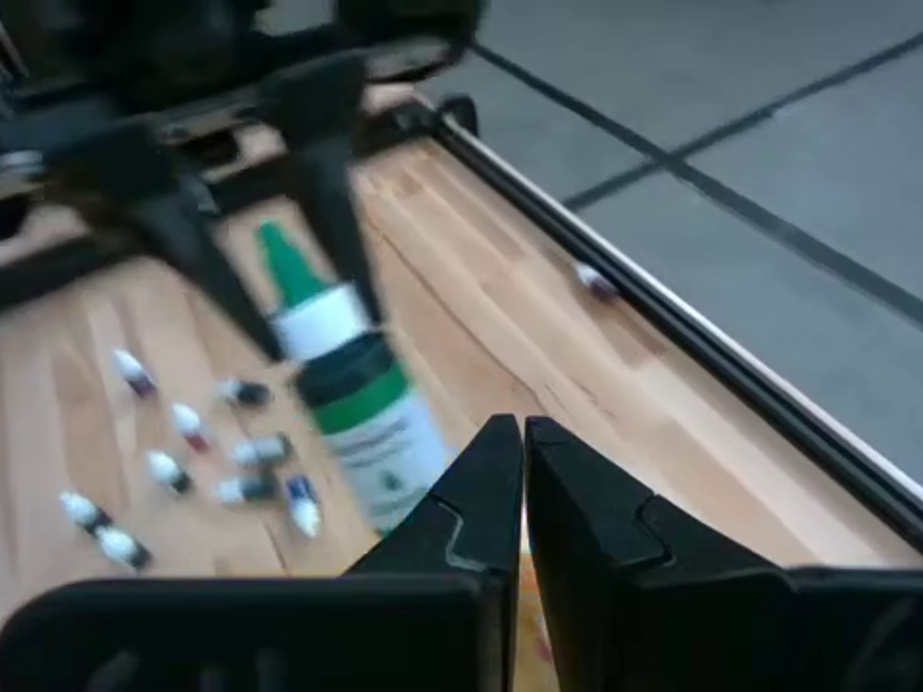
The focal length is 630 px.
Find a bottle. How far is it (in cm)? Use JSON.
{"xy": [352, 387], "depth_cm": 18.0}
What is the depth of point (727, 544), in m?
0.066
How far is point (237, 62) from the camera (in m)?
0.179
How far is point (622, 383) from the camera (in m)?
0.517
